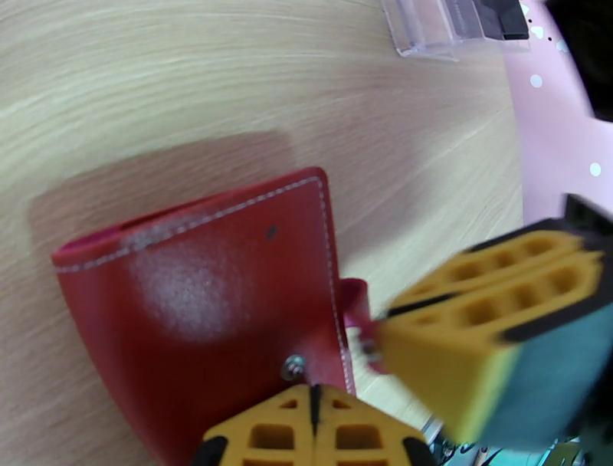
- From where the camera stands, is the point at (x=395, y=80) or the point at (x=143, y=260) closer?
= point at (x=143, y=260)
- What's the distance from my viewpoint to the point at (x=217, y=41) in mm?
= 78
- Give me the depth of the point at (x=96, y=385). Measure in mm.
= 62
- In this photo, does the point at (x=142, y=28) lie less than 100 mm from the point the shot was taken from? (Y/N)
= Y
